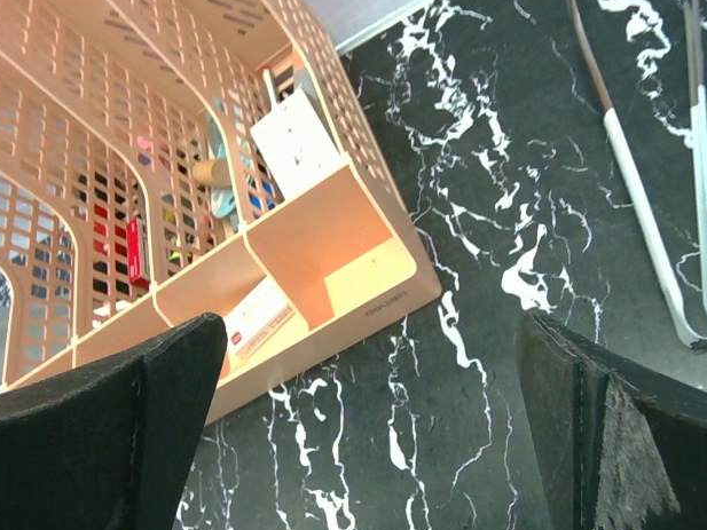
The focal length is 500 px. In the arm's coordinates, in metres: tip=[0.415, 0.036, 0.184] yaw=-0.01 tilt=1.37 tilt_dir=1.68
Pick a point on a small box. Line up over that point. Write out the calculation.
Small box: pixel (261, 313)
Going straight down, the gripper lands at: (516, 412)
Error right in the picture ≈ -0.156 m
Error up in the picture ≈ 0.073 m
Picture right, in the arm's axes = (cos(yaw), sin(yaw)) = (cos(-0.01), sin(-0.01)) = (1.000, -0.010)
Picture up, in the arm's axes = (-sin(yaw), cos(yaw)) = (0.010, 1.000)
Move = error right × picture right + error up × picture up = -0.156 × (1.000, -0.010) + 0.073 × (0.010, 1.000) = (-0.155, 0.075) m
Goal = tip + move = (0.415, 0.036) + (-0.155, 0.075) = (0.260, 0.111) m
Length of the move = √((-0.155)² + 0.075²) = 0.172 m
Lined up already (within 0.02 m)? 0.172 ≥ 0.02, so no
